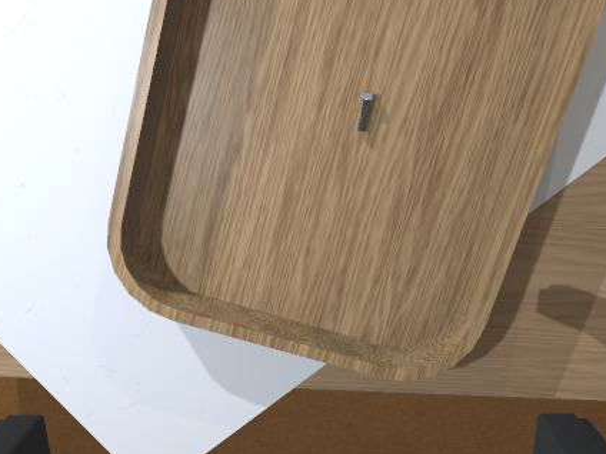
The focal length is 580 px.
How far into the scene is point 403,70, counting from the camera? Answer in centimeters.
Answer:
Depth: 32.7 centimeters.
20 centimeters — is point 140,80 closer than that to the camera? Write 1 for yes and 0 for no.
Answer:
0
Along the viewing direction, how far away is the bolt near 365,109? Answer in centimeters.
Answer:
The depth is 32.8 centimeters.
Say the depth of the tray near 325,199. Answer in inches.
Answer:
About 13.7 inches.
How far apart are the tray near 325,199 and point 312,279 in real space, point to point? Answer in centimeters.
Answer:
Approximately 5.1 centimeters.
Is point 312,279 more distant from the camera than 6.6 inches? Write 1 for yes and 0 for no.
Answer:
1
